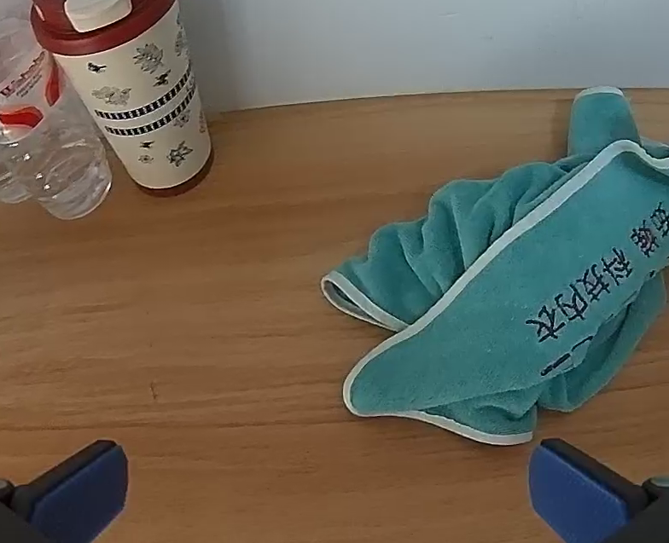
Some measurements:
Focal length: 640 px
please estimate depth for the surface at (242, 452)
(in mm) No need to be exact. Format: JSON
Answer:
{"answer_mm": 356}
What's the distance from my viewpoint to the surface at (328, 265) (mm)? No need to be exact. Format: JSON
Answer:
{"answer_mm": 405}
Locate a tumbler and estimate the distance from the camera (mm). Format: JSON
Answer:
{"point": [134, 73], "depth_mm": 324}
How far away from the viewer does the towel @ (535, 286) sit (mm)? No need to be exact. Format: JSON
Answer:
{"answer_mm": 327}
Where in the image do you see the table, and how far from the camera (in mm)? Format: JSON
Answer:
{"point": [177, 355], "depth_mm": 385}
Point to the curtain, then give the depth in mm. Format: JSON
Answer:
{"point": null, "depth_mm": null}
